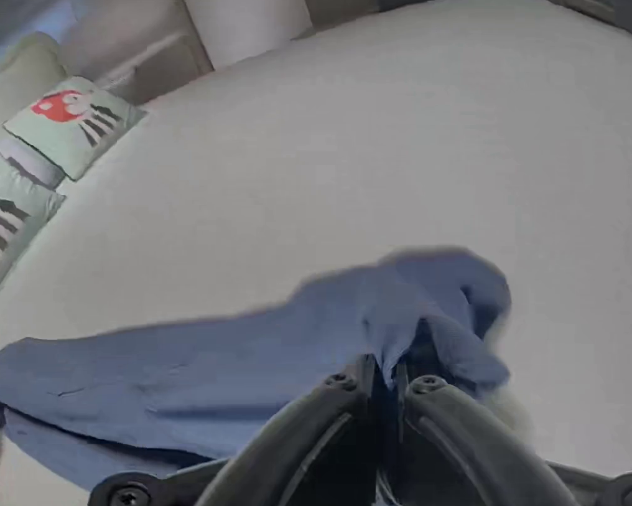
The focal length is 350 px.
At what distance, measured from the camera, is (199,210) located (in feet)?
1.517

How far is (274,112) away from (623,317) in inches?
24.15

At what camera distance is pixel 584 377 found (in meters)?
0.155

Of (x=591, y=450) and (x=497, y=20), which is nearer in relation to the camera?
(x=591, y=450)

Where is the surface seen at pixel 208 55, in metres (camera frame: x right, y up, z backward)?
(-0.976, 1.579, -2.591)

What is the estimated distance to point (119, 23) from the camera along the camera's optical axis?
175.1 cm

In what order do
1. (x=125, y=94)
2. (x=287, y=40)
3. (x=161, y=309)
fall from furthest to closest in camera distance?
(x=287, y=40) → (x=125, y=94) → (x=161, y=309)

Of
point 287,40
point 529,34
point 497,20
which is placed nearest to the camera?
point 529,34

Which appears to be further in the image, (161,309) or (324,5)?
(324,5)

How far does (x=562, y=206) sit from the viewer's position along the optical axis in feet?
0.772

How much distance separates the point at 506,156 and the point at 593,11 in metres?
2.359

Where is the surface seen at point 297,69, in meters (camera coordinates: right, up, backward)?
(-0.062, 0.453, -0.810)

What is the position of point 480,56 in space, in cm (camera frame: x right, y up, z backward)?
(27.1, 33.6, -49.3)

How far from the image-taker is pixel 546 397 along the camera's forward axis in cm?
16.0

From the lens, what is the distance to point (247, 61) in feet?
3.790

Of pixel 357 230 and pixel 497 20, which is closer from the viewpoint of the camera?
pixel 357 230

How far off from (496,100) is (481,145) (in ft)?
0.361

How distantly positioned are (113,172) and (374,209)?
77.9cm

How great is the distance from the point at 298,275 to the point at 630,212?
0.930 feet

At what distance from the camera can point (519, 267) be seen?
0.725 feet

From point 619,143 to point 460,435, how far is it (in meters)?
0.351

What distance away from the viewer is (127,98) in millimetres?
1876

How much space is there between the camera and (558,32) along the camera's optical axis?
47.8 cm
